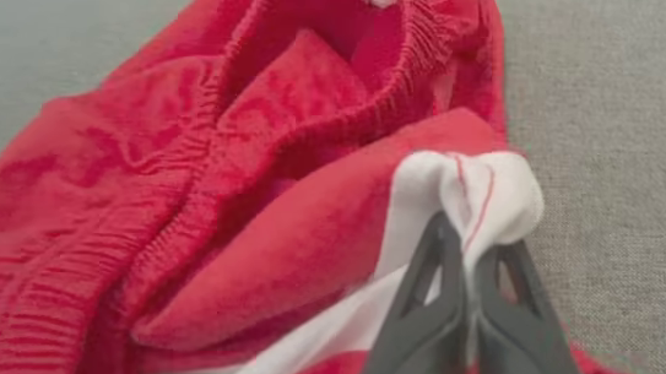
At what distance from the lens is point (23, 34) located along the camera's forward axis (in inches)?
16.60

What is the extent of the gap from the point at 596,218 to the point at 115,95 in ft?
0.536

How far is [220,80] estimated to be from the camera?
0.689 ft

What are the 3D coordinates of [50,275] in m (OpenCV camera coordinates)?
(-0.063, 0.021, 0.157)

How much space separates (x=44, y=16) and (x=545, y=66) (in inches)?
13.30

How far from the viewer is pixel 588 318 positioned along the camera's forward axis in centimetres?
15.3

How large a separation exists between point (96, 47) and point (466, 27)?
9.32 inches

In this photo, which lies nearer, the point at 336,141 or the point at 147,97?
the point at 336,141

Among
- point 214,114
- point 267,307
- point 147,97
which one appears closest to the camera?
point 267,307

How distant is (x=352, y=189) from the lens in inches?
5.48

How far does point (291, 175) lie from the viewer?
0.180 metres

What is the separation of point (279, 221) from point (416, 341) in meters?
0.075

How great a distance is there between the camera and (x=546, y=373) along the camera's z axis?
0.218ft

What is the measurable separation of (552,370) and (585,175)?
13.8 cm

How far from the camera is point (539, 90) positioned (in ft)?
0.759

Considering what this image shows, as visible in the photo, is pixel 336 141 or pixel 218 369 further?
pixel 336 141

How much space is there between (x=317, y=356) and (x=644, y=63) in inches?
7.15

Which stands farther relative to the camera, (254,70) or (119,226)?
(254,70)

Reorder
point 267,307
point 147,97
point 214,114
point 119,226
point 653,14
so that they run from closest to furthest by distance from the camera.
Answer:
point 267,307, point 119,226, point 214,114, point 147,97, point 653,14

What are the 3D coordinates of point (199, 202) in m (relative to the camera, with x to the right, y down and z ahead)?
(-0.033, 0.004, 0.171)

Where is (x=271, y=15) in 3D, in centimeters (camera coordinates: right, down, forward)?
(-1.9, -5.7, 21.4)

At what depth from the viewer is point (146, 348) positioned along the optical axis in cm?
15.8

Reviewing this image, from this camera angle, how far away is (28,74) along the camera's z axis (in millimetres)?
365
